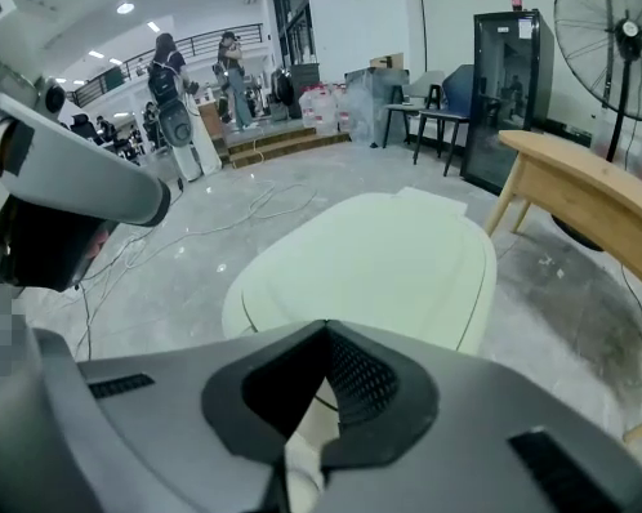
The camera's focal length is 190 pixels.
Q1. What's nearer the camera in this picture, the lid near (374, 263) or the point at (378, 169)?
A1. the lid near (374, 263)

Q2. From where this photo was taken, how far away is the point at (233, 240), in cm?
A2. 93.2 centimetres

Q3. how far is it the point at (273, 128) to the lid near (374, 263)
Measure in cm.
A3. 284.0 centimetres

Q4. How far off is the point at (181, 342) from whoever took this picture, in cm?
A4. 56.8 centimetres

Q5. Please report the distance between the lens and the point at (273, 128). Measure in cm.
A5. 228.0 centimetres

Q6. How far apart, point to point, are the point at (392, 66) and the point at (463, 66), in cm?
A6. 93.4 centimetres

